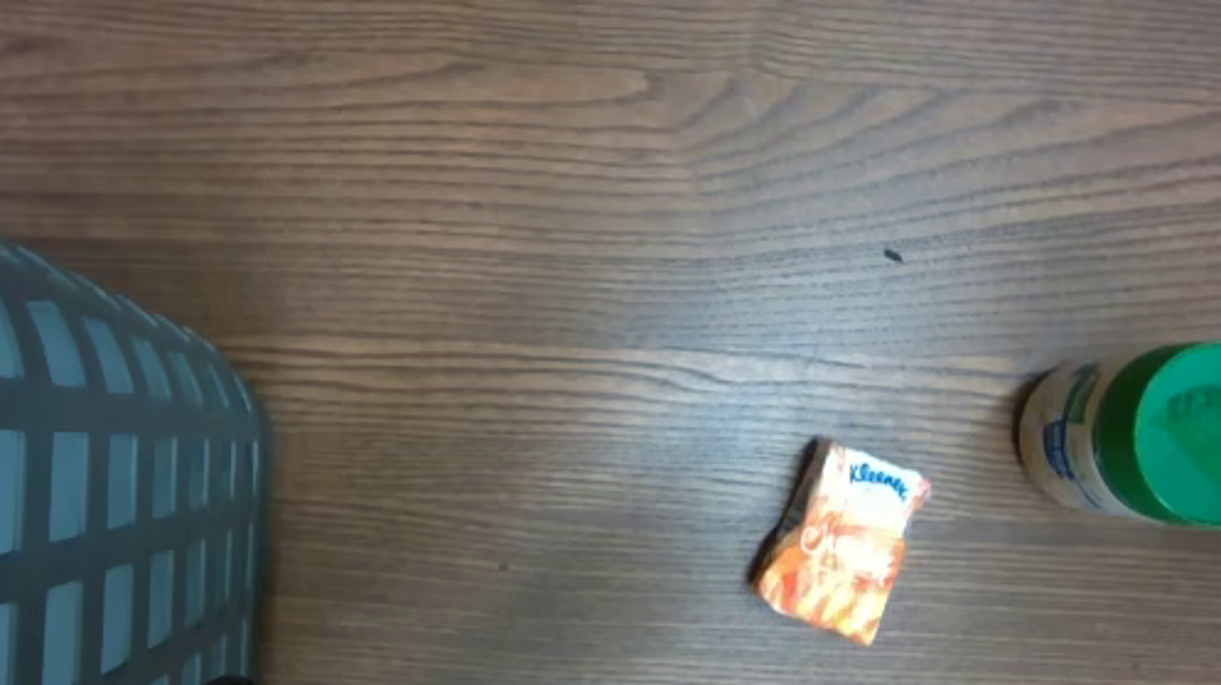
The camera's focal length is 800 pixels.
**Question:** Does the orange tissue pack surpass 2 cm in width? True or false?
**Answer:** true

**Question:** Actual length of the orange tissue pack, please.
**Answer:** 7.2 cm

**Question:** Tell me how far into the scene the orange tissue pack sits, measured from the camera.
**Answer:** 32.4 cm

